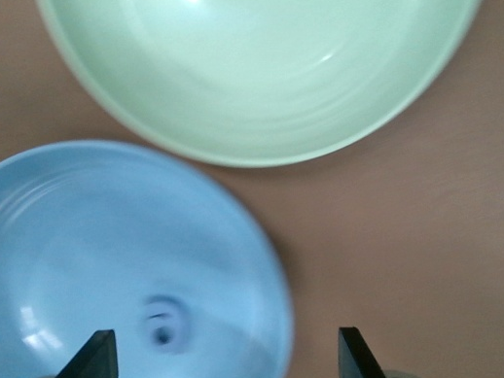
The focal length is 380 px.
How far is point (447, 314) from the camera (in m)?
0.223
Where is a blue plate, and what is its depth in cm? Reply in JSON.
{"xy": [79, 238], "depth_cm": 22.3}
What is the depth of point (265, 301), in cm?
21.9
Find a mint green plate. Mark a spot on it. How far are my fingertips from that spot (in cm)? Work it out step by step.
Where the fingertips would meet: at (228, 333), depth ≈ 16.4 cm
Mint green plate: at (234, 63), depth ≈ 19.9 cm
Forward = object depth − fingertip depth = 19.9 − 16.4 = 3.5 cm
Right of the fingertips ≈ 0.1 cm
Down from the fingertips ≈ -13.0 cm
Distance = √(forward² + right² + down²) = √(3.5² + 0.1² + (-13.0)²) = 13.5 cm
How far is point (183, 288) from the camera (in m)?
0.225
